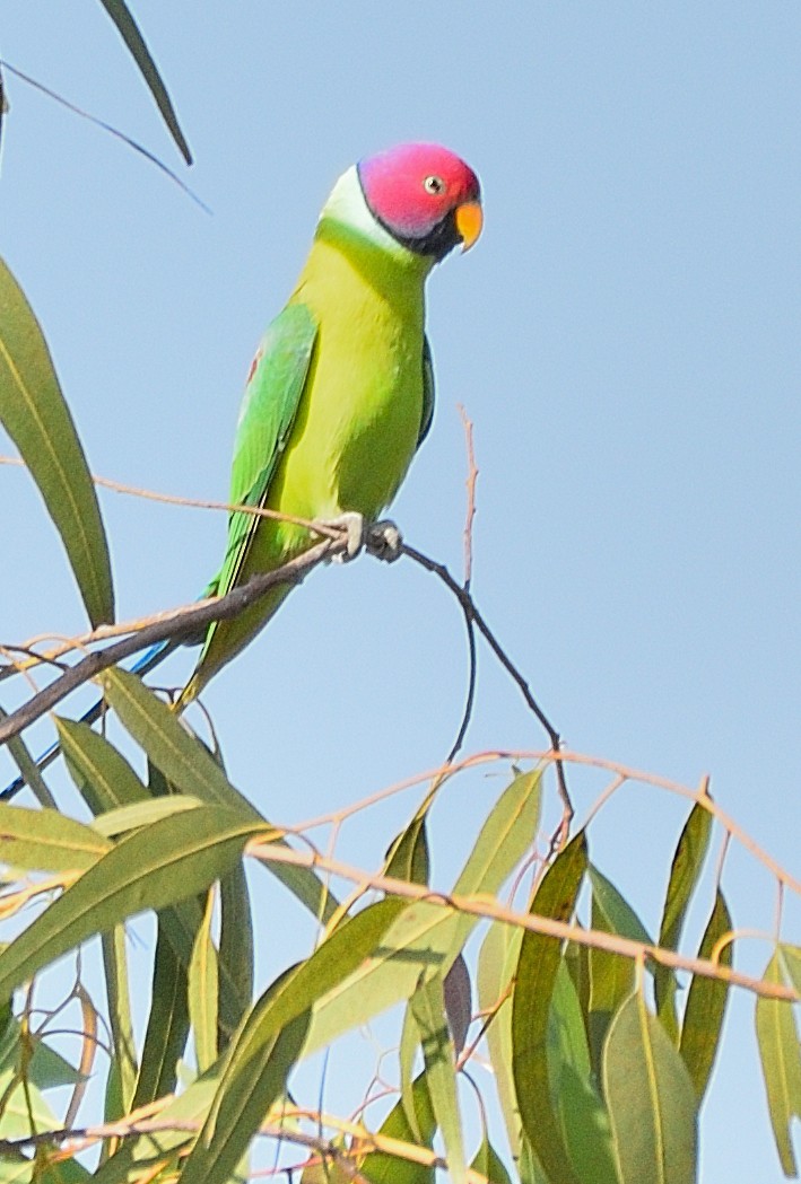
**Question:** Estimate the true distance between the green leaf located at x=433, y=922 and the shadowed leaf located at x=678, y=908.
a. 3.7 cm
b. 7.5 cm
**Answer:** b

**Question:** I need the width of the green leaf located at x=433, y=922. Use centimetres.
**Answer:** 1.9 cm

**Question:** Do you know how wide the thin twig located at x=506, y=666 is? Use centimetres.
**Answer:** 0.3 cm

